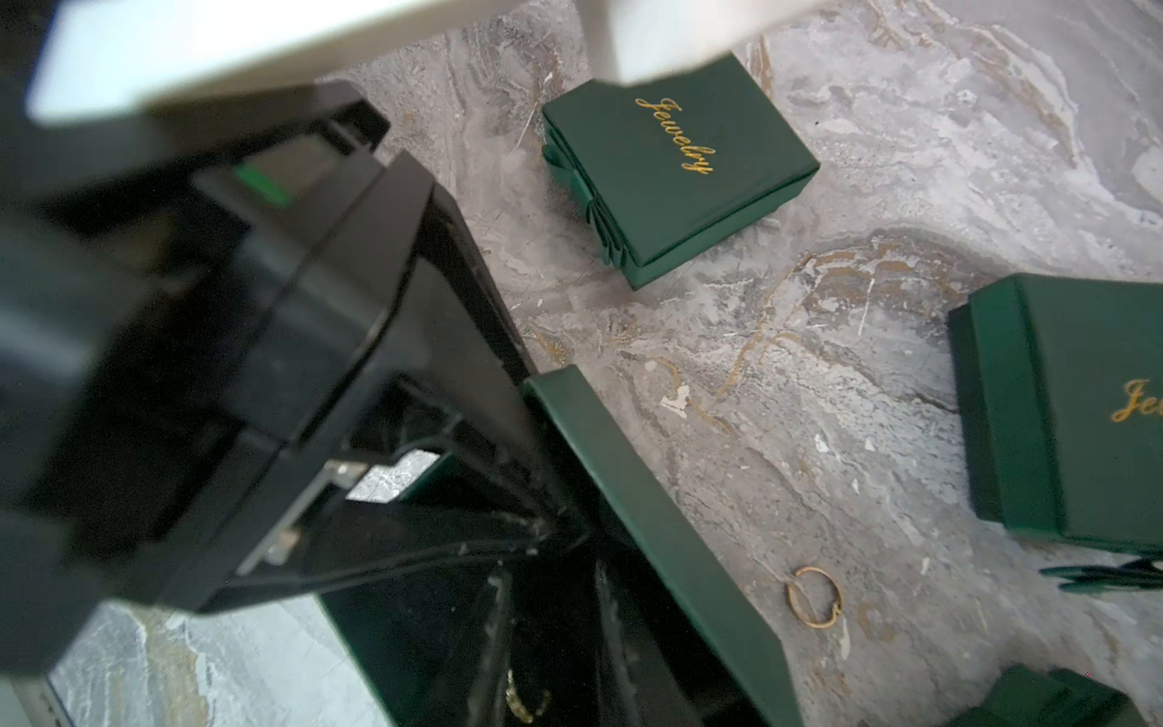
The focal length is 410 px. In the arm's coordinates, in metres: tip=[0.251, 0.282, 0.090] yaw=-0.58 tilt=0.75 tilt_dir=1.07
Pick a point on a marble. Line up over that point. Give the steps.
Marble: pixel (979, 117)
Going straight down, the gripper lands at: (574, 544)
Gap right in the picture ≈ 0.206 m
Gap up in the picture ≈ 0.190 m
Picture right, in the arm's axes = (cos(yaw), sin(yaw)) = (cos(-0.58), sin(-0.58)) = (0.836, -0.548)
Picture up, in the arm's axes = (-sin(yaw), cos(yaw)) = (0.548, 0.836)
Move = gap right × picture right + gap up × picture up = 0.206 × (0.836, -0.548) + 0.190 × (0.548, 0.836) = (0.276, 0.046) m
Target = tip + move = (0.251, 0.282) + (0.276, 0.046) = (0.527, 0.328) m
Length of the move = √(0.276² + 0.046²) = 0.280 m
Lined up before the move (within 0.02 m)? 0.280 ≥ 0.02, so no
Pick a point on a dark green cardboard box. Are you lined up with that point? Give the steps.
Dark green cardboard box: pixel (680, 157)
Going straight down, the gripper lands at: (574, 544)
Gap right in the picture ≈ 0.047 m
Gap up in the picture ≈ 0.146 m
Picture right, in the arm's axes = (cos(yaw), sin(yaw)) = (cos(-0.58), sin(-0.58)) = (0.836, -0.548)
Picture up, in the arm's axes = (-sin(yaw), cos(yaw)) = (0.548, 0.836)
Move = gap right × picture right + gap up × picture up = 0.047 × (0.836, -0.548) + 0.146 × (0.548, 0.836) = (0.119, 0.096) m
Target = tip + move = (0.251, 0.282) + (0.119, 0.096) = (0.370, 0.378) m
Length of the move = √(0.119² + 0.096²) = 0.153 m
Lined up (within 0.02 m)? 0.153 ≥ 0.02, so no
